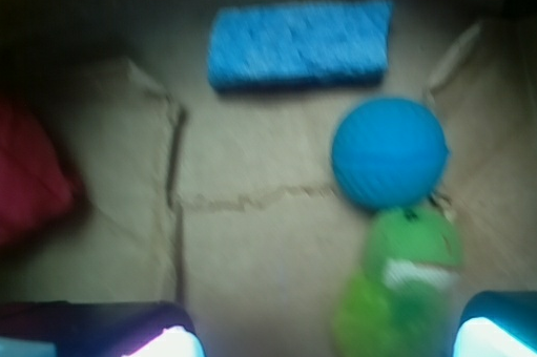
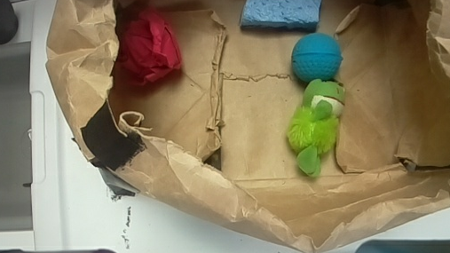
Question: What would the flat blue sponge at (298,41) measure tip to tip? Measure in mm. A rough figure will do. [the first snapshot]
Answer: around 64 mm

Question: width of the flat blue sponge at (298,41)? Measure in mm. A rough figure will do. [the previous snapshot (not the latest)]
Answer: Around 30 mm across.

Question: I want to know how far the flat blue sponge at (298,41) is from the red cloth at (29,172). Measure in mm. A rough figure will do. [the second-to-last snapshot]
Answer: It's about 97 mm.

